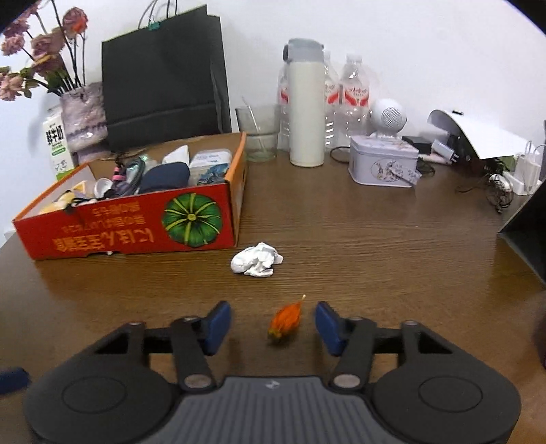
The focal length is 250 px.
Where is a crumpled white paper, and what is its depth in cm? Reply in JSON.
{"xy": [256, 260], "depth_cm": 19.9}
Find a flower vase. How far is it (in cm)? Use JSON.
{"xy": [84, 109], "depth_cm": 37.1}
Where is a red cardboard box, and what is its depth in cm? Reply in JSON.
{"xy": [137, 229], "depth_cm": 22.5}
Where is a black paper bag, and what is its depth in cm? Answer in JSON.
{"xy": [163, 68], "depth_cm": 35.1}
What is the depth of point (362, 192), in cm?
34.6
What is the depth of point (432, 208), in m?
0.304
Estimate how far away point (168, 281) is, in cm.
21.6
